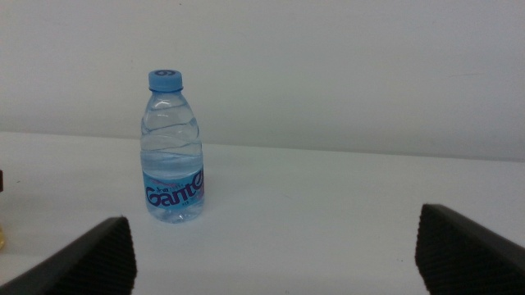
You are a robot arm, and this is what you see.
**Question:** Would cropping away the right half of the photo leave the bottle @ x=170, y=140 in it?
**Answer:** yes

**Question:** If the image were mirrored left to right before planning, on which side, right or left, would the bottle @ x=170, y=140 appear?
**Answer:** right

